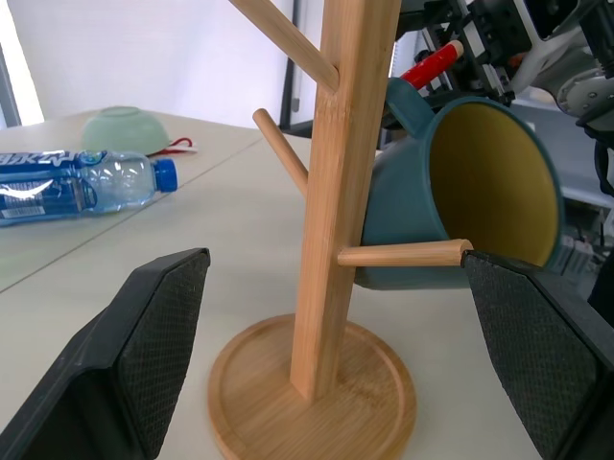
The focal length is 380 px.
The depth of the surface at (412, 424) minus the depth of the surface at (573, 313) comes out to 0.147 m.
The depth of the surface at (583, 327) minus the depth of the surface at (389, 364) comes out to -0.183 m.
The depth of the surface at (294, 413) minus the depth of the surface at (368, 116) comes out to 0.061 m.
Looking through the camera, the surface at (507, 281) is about 0.081 m away.
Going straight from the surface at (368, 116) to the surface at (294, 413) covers 0.160 m.
